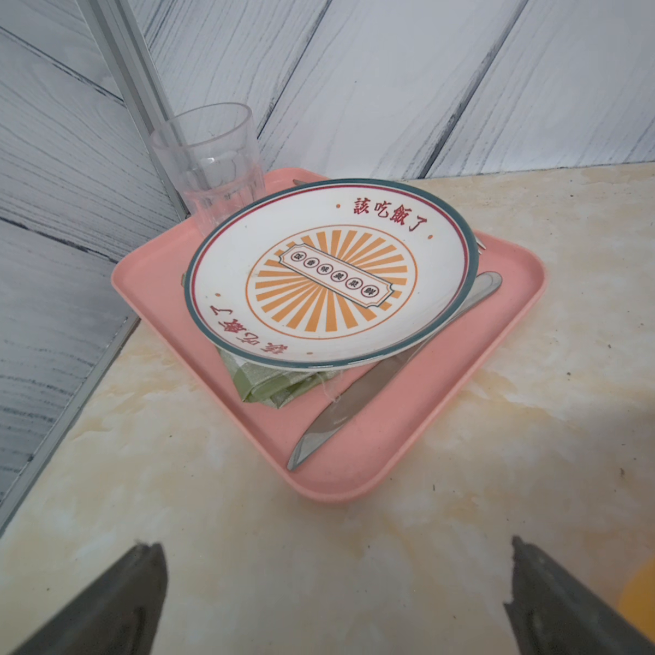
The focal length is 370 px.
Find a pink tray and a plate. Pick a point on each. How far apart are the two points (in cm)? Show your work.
Pink tray: pixel (355, 460), depth ~ 19.0 cm
Plate: pixel (333, 274), depth ~ 25.8 cm
Offset in the image plane ~ 10.1 cm
Depth offset = 25.8 - 19.0 = 6.8 cm
Distance = sqrt(offset in the image plane**2 + depth offset**2) = sqrt(10.1**2 + 6.8**2) = 12.2 cm
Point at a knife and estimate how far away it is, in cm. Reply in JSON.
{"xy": [336, 415], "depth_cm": 20.3}
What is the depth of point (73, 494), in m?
0.204
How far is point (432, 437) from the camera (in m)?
0.192
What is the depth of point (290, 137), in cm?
38.9
